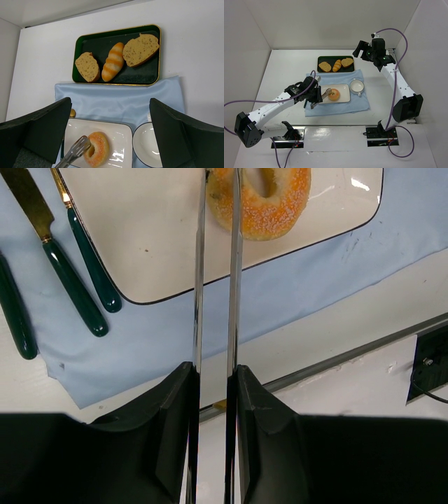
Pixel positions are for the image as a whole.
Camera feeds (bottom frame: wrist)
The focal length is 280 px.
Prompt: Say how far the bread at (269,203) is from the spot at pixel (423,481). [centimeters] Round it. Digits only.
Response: 21

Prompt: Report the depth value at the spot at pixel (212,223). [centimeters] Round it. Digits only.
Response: 23

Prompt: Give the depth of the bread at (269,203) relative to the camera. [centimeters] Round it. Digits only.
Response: 20

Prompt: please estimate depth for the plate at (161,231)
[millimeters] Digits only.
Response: 214

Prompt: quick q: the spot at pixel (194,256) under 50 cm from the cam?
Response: Yes.

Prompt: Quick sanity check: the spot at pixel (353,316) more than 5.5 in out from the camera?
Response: Yes.

